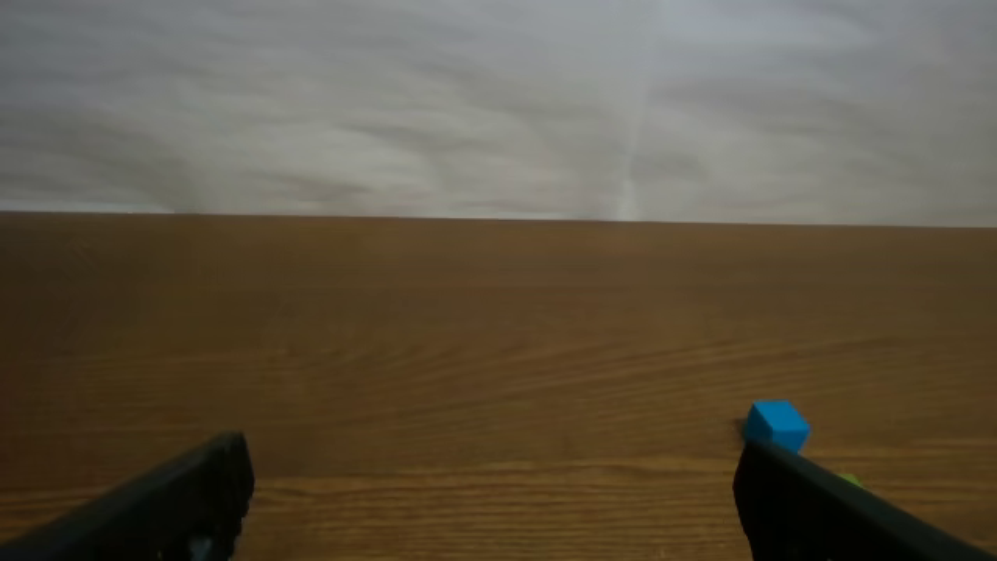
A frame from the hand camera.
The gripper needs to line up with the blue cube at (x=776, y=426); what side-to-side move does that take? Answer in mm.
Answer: right by 172
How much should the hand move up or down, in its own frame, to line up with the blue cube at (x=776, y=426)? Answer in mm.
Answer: down by 150
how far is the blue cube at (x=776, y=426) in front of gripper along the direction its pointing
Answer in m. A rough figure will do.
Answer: 0.18
